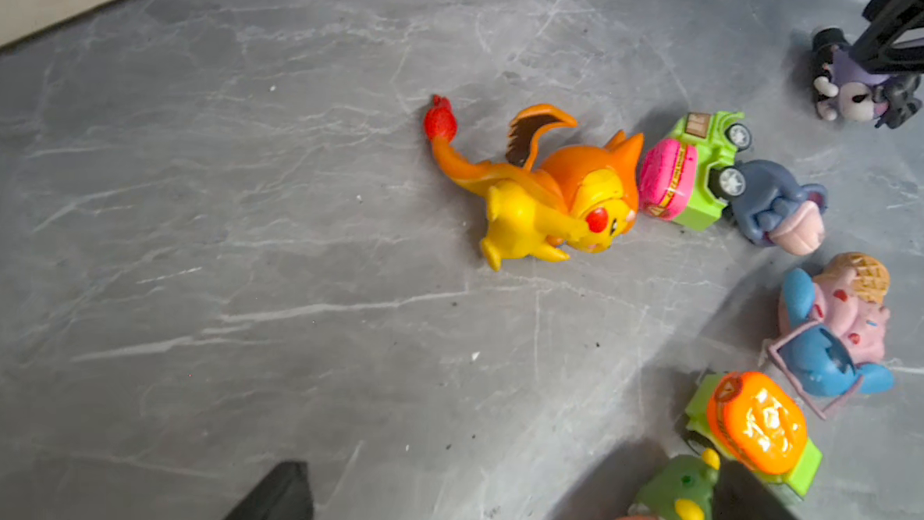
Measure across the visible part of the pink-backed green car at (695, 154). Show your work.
Real size: about 4.5 cm
Opposite edges: (685, 226), (701, 113)
Size in the image = sqrt((701 - 685)^2 + (226 - 113)^2) = 114 px
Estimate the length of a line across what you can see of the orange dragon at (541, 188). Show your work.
Real size: about 6.8 cm
Opposite edges: (454, 182), (638, 196)
Size in the image = sqrt((638 - 454)^2 + (196 - 182)^2) = 185 px
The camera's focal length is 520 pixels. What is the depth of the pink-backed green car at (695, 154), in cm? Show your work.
Depth = focal length * real size / size in the image = 520 * 4.5 / 114 = 20.5 cm
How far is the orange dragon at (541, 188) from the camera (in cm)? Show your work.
Depth = focal length * real size / size in the image = 520 * 6.8 / 185 = 19.1 cm
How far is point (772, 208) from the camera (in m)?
0.219
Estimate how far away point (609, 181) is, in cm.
18.4
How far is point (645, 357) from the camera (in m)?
0.210
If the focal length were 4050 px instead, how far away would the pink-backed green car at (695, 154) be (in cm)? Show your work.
Depth = focal length * real size / size in the image = 4050 * 4.5 / 114 = 159.9 cm
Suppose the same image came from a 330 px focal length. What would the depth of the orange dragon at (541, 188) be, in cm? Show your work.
Depth = focal length * real size / size in the image = 330 * 6.8 / 185 = 12.1 cm
